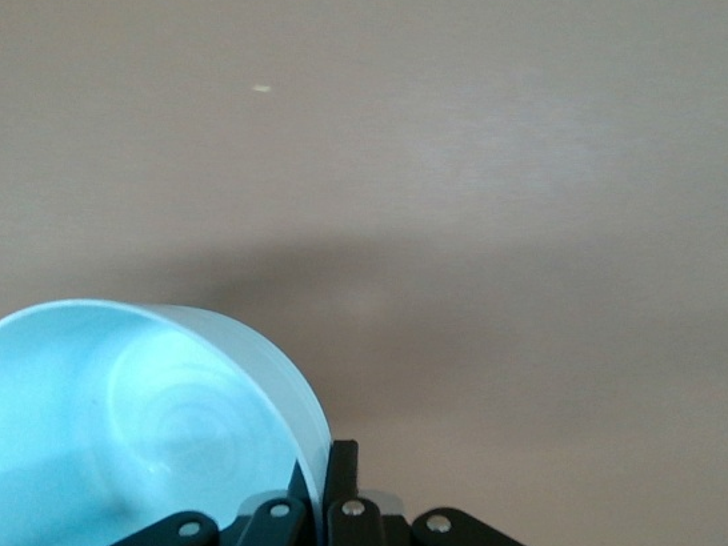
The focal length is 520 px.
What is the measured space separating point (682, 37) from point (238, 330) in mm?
273

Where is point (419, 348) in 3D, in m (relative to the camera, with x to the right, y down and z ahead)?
(0.032, 0.044, 0.303)

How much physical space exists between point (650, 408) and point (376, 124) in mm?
229

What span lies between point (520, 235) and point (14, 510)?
25.9 centimetres

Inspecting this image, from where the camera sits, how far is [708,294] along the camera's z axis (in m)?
0.288

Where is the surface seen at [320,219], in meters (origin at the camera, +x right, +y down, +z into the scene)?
(-0.025, -0.031, 0.298)

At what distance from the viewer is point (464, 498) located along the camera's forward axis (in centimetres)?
31.4

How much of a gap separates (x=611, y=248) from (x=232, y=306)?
0.725 ft

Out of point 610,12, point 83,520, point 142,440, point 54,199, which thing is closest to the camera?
point 83,520

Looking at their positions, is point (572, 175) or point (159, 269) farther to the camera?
point (159, 269)

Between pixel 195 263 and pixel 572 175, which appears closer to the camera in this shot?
pixel 572 175

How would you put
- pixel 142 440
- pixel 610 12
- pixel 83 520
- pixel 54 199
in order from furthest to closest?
pixel 54 199 → pixel 610 12 → pixel 142 440 → pixel 83 520

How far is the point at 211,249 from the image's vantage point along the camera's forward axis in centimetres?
30.5

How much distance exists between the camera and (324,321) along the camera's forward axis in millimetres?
305

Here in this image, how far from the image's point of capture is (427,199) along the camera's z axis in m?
0.292

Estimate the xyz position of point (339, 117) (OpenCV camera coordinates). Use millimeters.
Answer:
(-14, -87, 289)

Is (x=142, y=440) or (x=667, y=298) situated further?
(x=667, y=298)

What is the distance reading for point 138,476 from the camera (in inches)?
8.25

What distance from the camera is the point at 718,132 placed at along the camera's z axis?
0.908 feet

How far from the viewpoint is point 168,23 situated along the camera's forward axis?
0.288 m

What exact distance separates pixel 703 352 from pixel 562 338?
3.18 inches

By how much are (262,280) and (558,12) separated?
0.219 m

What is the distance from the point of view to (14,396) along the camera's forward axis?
175mm
